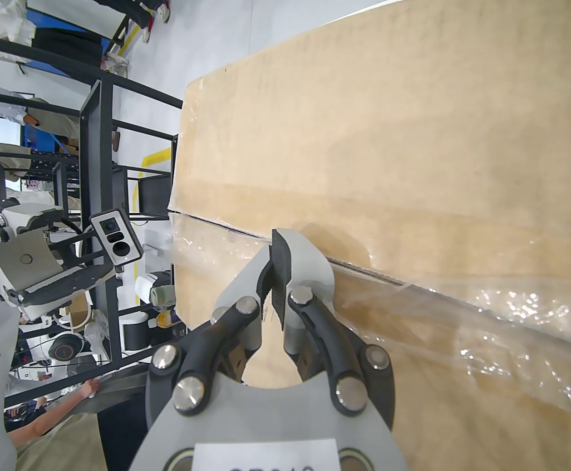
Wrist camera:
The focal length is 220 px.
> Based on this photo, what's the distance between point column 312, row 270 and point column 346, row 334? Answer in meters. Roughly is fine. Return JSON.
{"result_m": 0.03}
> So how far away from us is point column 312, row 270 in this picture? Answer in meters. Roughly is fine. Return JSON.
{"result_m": 0.10}
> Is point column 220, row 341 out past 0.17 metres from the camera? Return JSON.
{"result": false}
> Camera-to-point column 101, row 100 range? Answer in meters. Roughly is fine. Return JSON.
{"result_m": 0.47}
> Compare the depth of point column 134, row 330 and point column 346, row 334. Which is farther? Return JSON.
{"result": "point column 134, row 330"}
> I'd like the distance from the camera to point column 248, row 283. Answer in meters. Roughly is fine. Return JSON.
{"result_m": 0.10}
